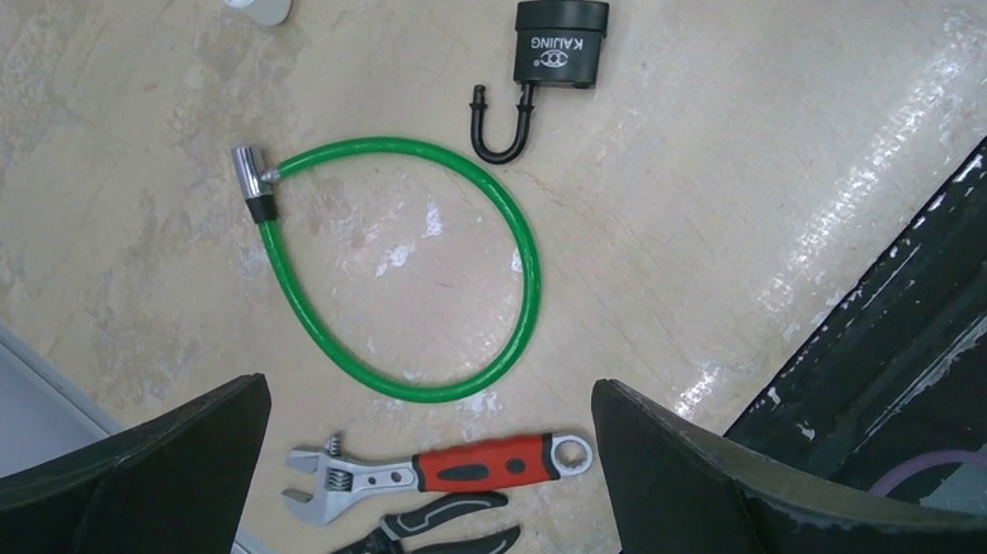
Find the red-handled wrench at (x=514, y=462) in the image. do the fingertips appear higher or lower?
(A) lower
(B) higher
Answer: (B) higher
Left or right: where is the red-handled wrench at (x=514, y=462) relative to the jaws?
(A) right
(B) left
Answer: (A) right
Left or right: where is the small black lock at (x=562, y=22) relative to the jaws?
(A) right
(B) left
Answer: (A) right
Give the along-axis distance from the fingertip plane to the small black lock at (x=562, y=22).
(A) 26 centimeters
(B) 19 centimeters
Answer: (A) 26 centimeters
